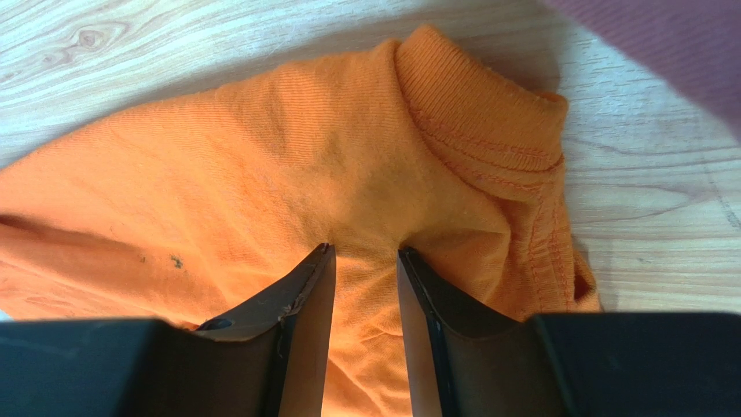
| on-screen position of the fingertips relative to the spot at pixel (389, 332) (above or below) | above |
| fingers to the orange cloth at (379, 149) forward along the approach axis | 0.007 m |
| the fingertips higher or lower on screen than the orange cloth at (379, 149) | lower |
